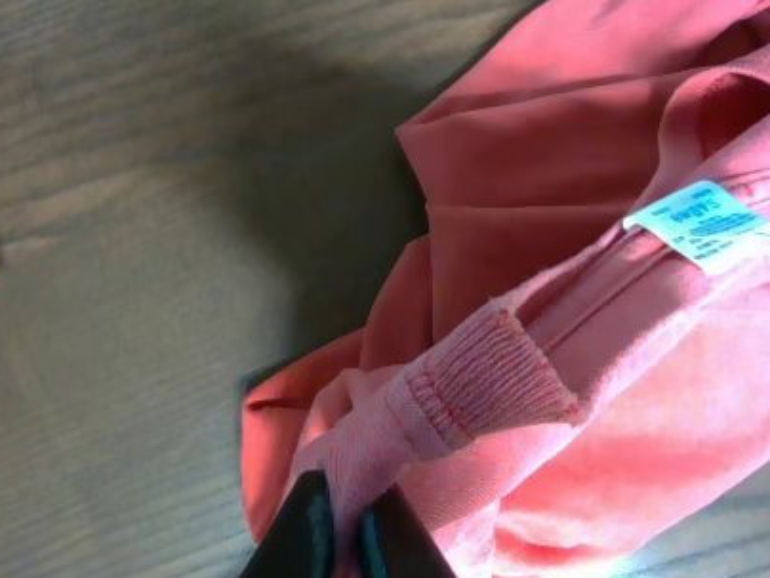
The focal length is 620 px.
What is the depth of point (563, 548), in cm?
25.7
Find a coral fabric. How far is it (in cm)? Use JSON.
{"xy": [654, 399], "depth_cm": 24.6}
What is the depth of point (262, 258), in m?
0.288
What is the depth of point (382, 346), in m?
0.268
